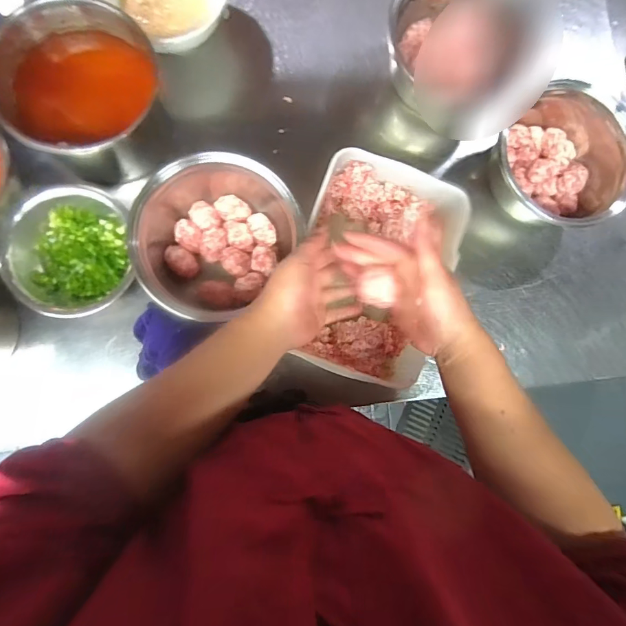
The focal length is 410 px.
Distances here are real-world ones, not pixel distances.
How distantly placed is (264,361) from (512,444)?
23.4cm

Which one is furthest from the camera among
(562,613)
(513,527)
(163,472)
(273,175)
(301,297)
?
(273,175)

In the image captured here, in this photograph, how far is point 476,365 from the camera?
1.225 feet

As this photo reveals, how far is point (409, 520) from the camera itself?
0.865ft

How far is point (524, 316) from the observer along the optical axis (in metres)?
0.652

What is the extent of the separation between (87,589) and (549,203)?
73.3 cm

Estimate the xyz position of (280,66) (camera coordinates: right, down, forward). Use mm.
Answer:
(-50, -387, 650)

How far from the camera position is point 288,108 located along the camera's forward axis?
25.47 inches

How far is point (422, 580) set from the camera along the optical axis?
0.224 meters

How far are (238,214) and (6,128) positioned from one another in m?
0.291

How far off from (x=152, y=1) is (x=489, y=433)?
2.310 ft

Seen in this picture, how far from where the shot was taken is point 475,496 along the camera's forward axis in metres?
0.316

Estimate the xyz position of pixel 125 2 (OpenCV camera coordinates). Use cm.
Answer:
(-26.0, -43.1, 58.1)

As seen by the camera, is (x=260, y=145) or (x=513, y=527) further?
(x=260, y=145)

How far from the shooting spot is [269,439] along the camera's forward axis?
1.110ft

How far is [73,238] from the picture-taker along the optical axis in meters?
0.593

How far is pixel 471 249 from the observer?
2.145 feet

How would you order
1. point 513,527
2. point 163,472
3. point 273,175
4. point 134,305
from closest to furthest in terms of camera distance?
point 513,527, point 163,472, point 273,175, point 134,305

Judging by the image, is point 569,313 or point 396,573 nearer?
point 396,573

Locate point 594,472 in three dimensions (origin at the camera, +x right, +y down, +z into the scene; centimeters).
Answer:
(102.8, 58.2, 146.8)

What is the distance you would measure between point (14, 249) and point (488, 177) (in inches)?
27.38

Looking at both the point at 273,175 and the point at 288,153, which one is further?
the point at 288,153

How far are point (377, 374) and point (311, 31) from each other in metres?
0.556
